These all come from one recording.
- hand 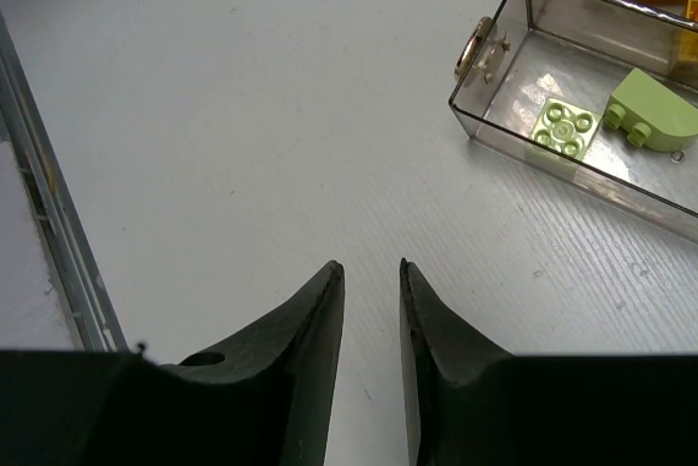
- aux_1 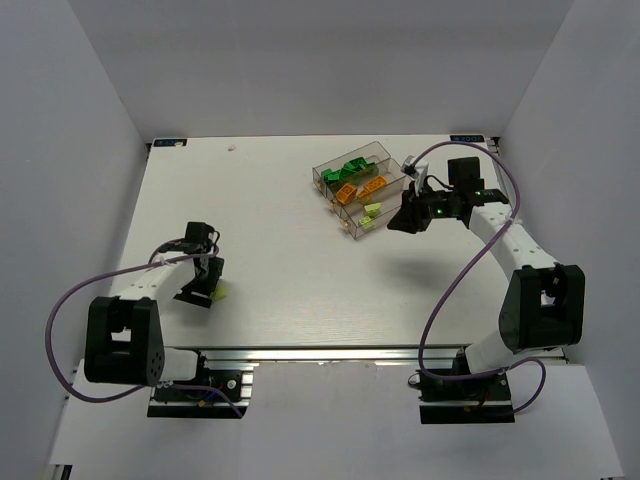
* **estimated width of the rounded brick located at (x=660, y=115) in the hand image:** 1.8 inches.
